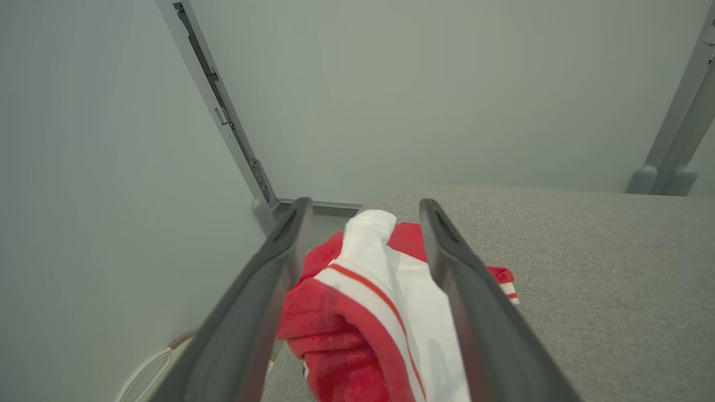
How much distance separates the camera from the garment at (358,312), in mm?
117 millimeters
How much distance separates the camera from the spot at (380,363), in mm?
112 millimeters
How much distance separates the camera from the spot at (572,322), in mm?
200 millimeters
